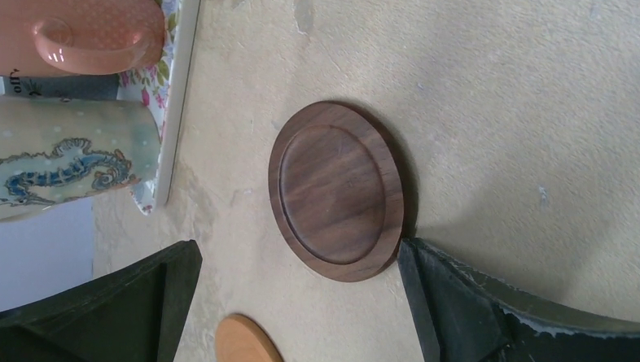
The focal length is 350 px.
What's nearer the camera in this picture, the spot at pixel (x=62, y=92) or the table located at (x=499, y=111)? the table located at (x=499, y=111)
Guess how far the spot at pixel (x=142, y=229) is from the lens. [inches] 14.9 inches
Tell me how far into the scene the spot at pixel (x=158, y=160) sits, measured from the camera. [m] 0.305 metres
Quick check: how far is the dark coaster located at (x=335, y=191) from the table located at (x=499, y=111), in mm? 79 millimetres
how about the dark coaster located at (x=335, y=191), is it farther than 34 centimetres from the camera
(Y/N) N
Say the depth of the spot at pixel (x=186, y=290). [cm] 13.2 centimetres
